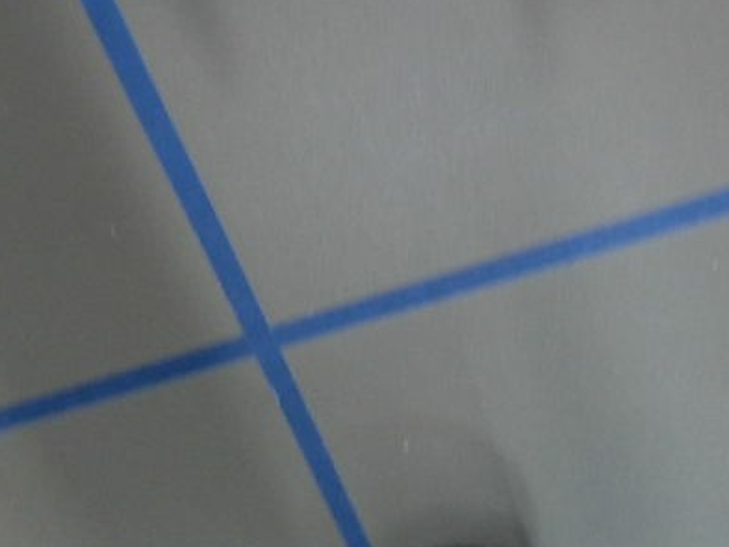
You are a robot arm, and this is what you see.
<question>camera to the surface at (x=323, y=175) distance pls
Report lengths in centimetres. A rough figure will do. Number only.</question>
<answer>30</answer>
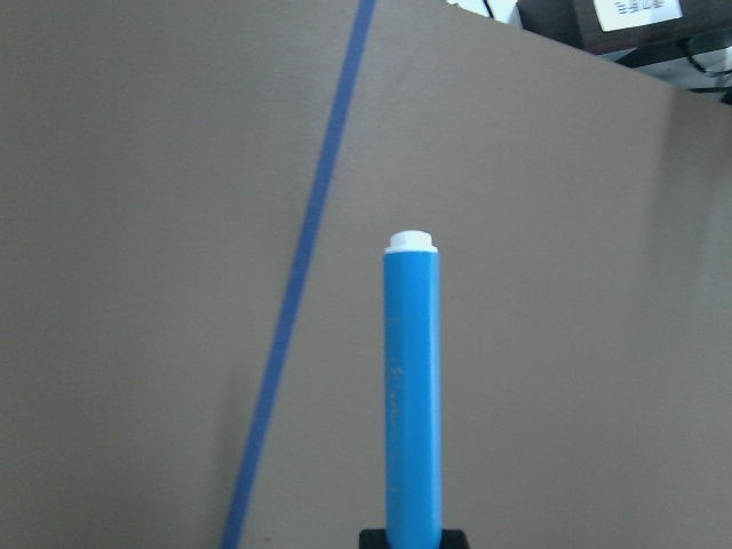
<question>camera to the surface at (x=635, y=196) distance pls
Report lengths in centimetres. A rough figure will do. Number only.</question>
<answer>38</answer>
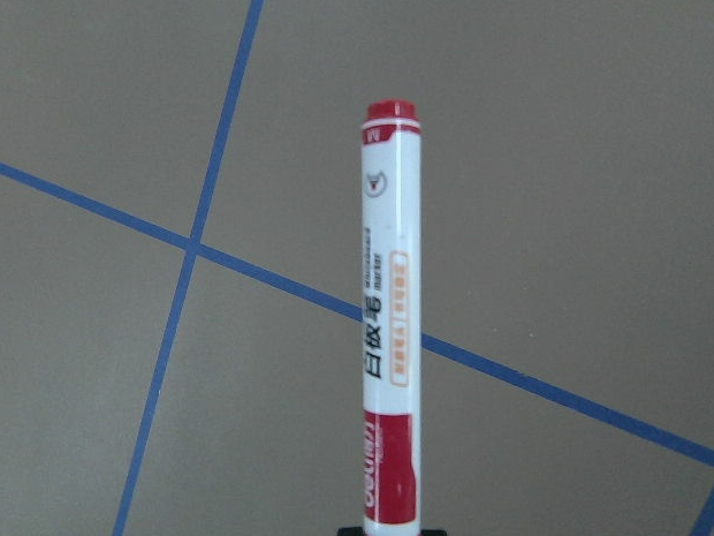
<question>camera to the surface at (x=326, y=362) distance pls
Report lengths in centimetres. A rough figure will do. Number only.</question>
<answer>40</answer>
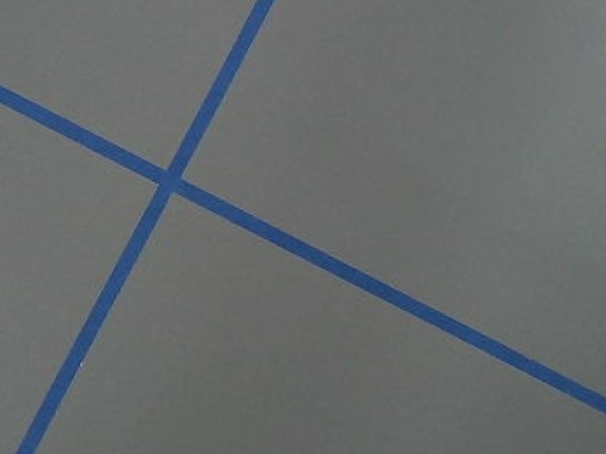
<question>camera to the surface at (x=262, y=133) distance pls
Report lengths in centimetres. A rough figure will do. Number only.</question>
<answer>53</answer>
